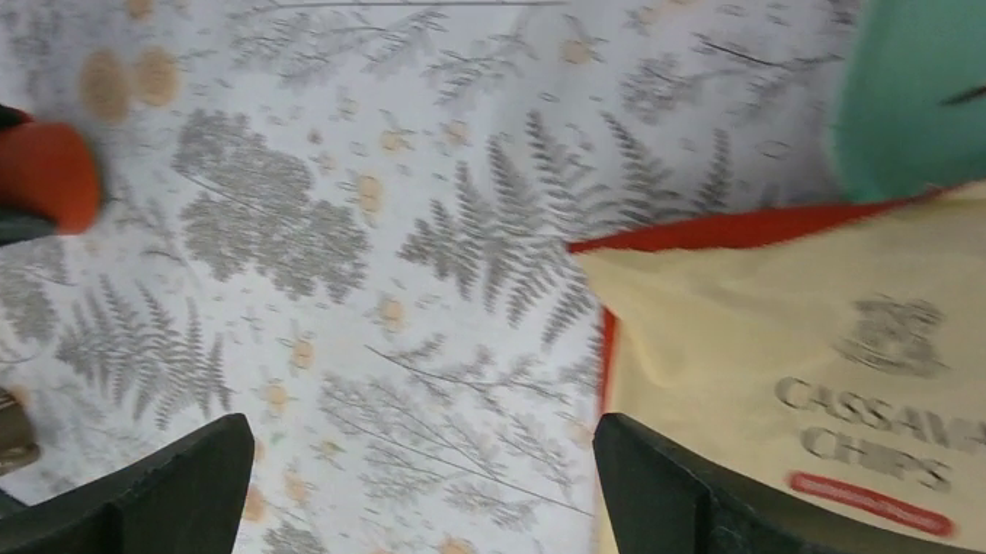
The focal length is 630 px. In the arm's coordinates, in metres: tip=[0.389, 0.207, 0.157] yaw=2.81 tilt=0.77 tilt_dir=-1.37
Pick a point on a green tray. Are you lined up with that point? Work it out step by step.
Green tray: at (915, 143)
Where the gripper would land if it went straight down: (573, 324)
Offset right in the picture ≈ 0.111 m
Offset up in the picture ≈ 0.070 m
Picture right, in the arm's axes = (cos(yaw), sin(yaw)) = (cos(2.81), sin(2.81)) = (-0.946, 0.326)
Picture up, in the arm's axes = (-sin(yaw), cos(yaw)) = (-0.326, -0.946)
Move = offset right · picture right + offset up · picture up = 0.111 · (-0.946, 0.326) + 0.070 · (-0.326, -0.946) = (-0.128, -0.030) m
Target = tip + move = (0.389, 0.207) + (-0.128, -0.030) = (0.261, 0.177) m
Length of the move = √((-0.128)² + (-0.030)²) = 0.131 m
Lined up (within 0.02 m)? 0.131 ≥ 0.02, so no
